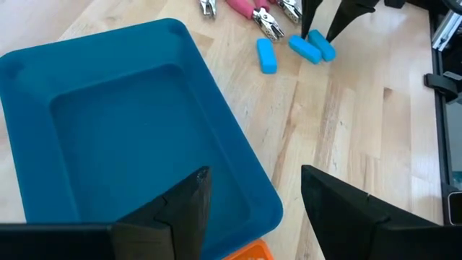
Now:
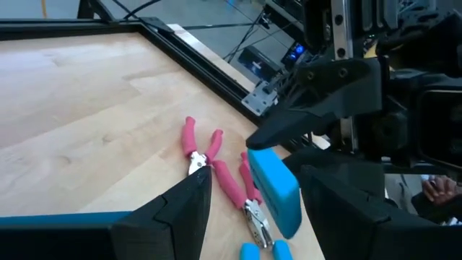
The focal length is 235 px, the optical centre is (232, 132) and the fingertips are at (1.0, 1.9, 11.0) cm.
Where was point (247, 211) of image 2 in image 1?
[258, 19]
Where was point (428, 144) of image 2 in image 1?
out of view
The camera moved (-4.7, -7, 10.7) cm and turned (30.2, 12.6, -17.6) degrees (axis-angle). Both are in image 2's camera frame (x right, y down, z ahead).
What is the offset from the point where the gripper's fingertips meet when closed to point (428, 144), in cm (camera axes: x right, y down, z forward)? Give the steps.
In image 1: out of view, so can't triangulate
Estimated depth ~ 13.7 cm
Right of the camera ~ 11.6 cm
Down from the camera ~ 0.7 cm
From the fingertips = (right, down, depth) - fingertips = (11.6, 0.7, 13.7) - (1.0, 1.9, 11.0) = (10.6, -1.2, 2.7) cm
Is that point where the fingertips would close? no
